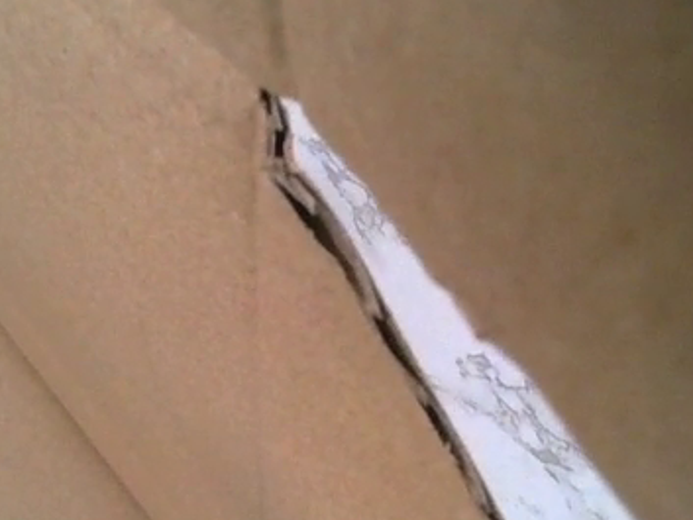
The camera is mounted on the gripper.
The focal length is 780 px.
Relative to the camera, the spot at (79, 456) sits at a depth of 24.8 centimeters.
The depth of the spot at (36, 405) is 25.8 centimeters.
The spot at (533, 397) sits 26.4 centimeters from the camera.
